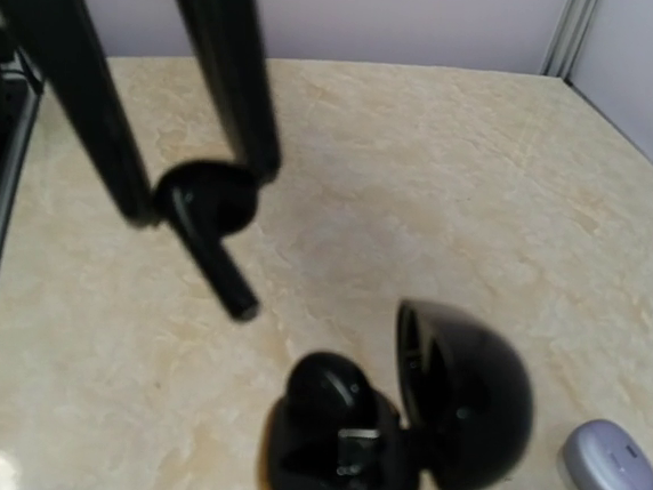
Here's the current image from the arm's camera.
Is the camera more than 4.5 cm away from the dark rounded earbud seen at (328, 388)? yes
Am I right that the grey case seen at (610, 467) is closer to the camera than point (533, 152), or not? yes
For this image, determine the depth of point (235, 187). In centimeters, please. 10.0 cm
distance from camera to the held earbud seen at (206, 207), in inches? 3.8 in
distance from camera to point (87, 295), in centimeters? 37.3 cm
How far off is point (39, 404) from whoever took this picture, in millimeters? 306 mm
